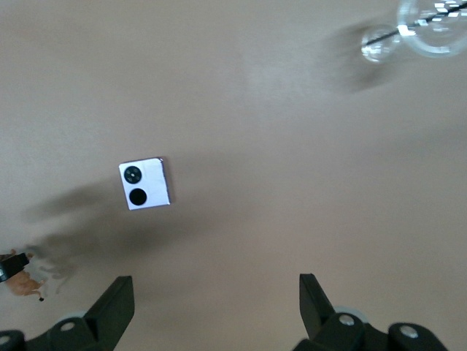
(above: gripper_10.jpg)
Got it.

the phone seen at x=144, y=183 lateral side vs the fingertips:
Left
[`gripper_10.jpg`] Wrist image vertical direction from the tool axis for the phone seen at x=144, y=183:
Up
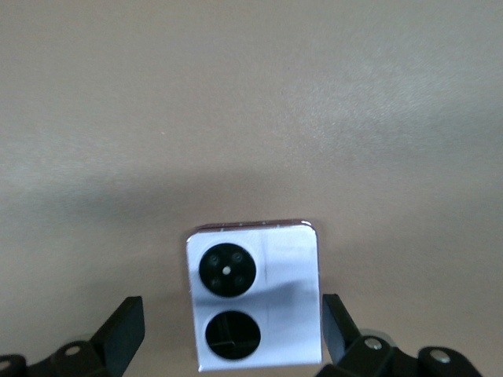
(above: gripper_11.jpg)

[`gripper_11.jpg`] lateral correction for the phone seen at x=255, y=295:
Right: 1.2cm
